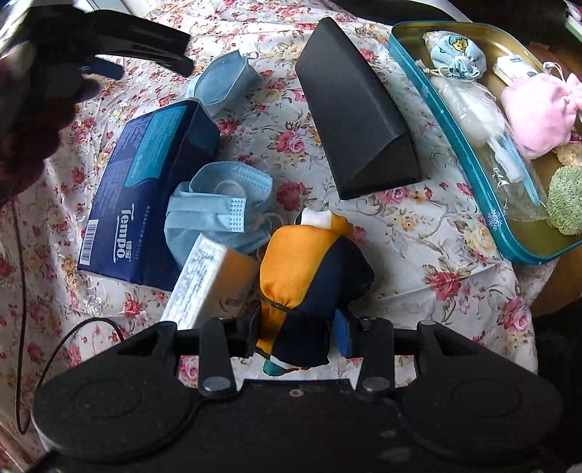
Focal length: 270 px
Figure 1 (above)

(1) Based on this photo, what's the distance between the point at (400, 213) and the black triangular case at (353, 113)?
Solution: roughly 2.9 inches
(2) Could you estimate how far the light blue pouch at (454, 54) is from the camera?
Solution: roughly 6.8 inches
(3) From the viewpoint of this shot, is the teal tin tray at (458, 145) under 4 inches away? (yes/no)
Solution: no
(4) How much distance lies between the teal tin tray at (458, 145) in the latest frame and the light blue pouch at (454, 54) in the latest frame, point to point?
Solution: roughly 3.8 inches
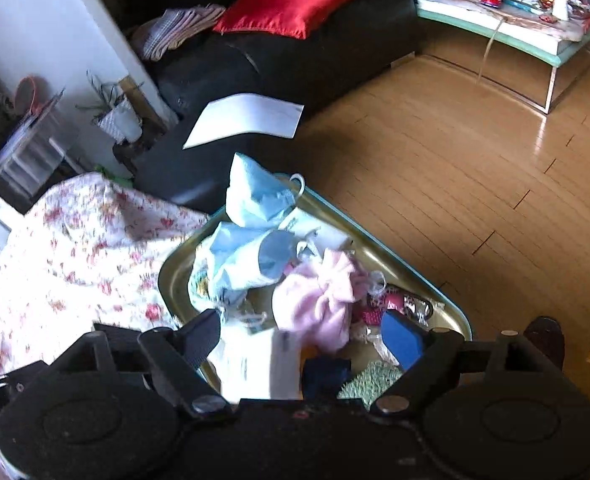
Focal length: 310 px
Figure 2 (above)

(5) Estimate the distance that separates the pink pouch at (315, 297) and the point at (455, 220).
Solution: roughly 22.8 inches
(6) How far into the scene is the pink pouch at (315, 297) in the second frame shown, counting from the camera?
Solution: roughly 8.6 inches
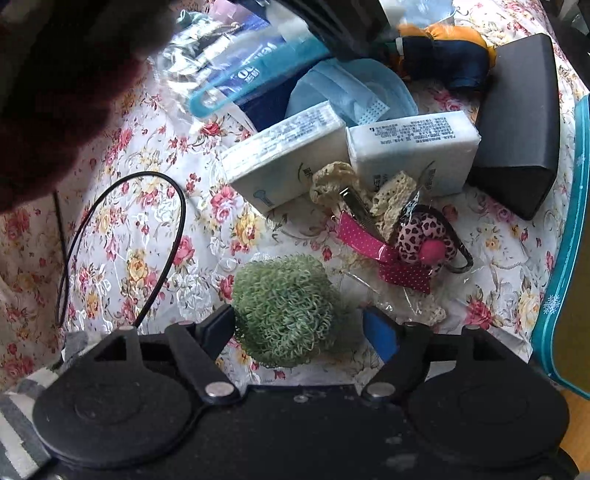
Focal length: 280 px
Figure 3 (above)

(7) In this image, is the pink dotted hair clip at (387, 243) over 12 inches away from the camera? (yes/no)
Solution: no
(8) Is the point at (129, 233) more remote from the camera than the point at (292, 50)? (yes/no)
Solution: yes
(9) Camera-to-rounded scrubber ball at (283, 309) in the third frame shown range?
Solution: roughly 5.0 inches
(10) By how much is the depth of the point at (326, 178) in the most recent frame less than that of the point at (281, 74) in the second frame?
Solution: 26.2 inches
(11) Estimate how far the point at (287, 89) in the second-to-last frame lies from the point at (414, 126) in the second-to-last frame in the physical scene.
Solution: roughly 15.7 inches
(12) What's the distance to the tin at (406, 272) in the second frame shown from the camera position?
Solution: roughly 9.7 inches
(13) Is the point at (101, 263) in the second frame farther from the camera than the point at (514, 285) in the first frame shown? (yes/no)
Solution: yes
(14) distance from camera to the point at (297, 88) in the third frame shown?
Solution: roughly 5.8 inches
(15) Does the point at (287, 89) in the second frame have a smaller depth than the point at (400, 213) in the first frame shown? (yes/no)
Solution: no
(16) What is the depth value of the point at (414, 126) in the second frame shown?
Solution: roughly 33.9 inches
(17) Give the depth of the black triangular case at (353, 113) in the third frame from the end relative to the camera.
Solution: roughly 6.2 inches
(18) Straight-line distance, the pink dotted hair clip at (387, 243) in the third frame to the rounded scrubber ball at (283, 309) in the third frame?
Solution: roughly 2.5 inches
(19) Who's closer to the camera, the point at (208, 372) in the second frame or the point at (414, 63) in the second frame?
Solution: the point at (208, 372) in the second frame
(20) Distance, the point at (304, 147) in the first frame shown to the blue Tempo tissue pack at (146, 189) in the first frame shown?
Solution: roughly 4.9 inches
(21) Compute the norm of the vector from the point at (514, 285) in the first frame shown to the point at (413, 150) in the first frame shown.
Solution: roughly 4.6 inches
